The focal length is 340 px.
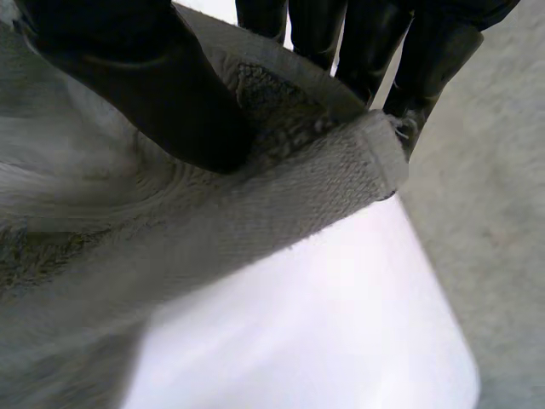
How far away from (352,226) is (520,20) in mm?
362

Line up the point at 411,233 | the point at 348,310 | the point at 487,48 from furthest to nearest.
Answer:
the point at 411,233
the point at 487,48
the point at 348,310

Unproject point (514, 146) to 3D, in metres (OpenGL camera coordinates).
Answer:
(0.360, 0.082, -0.487)

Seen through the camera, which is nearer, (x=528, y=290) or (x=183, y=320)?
(x=183, y=320)

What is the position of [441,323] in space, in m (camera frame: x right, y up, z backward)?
(0.286, -0.202, -0.553)

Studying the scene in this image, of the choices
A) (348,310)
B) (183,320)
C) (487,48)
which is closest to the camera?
(183,320)

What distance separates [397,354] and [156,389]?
332mm

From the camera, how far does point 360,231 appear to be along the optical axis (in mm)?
487

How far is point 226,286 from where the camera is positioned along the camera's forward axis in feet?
0.991

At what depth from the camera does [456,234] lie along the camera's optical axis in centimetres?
56.6

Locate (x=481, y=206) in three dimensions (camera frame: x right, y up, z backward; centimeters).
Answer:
(33.9, -0.8, -53.2)

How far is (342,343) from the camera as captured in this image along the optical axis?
1.245 feet

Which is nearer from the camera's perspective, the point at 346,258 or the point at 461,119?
the point at 346,258

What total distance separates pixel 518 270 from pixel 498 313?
0.083 metres

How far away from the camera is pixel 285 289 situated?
0.347m

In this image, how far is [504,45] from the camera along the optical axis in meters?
0.472

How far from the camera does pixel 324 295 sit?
15.14 inches

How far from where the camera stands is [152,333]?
24.5 cm

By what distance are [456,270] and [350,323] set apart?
0.290 m

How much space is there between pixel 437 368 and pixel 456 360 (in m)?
0.074

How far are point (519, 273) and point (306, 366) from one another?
1.312ft

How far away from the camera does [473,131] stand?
0.519 meters

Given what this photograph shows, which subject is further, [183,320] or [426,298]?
[426,298]
